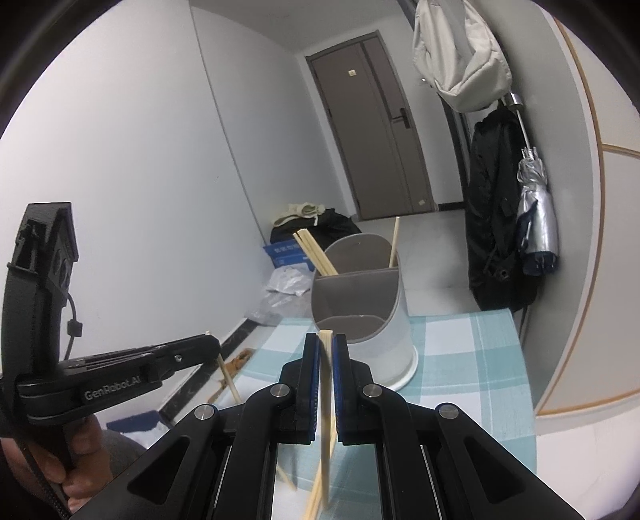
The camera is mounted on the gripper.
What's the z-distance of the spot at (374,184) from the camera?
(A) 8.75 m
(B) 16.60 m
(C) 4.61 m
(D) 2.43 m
D
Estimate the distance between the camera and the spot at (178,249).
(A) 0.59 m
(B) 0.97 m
B
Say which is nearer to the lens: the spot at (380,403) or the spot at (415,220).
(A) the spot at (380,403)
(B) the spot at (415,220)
A
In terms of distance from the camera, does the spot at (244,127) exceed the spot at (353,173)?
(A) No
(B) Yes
A
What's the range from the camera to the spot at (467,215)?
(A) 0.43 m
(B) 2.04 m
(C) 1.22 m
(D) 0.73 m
A
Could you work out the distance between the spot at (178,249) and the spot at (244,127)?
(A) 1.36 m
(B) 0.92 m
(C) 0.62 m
B
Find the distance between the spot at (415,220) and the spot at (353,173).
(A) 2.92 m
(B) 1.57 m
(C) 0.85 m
C
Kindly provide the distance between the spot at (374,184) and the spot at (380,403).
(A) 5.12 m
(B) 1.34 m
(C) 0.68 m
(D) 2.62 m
D
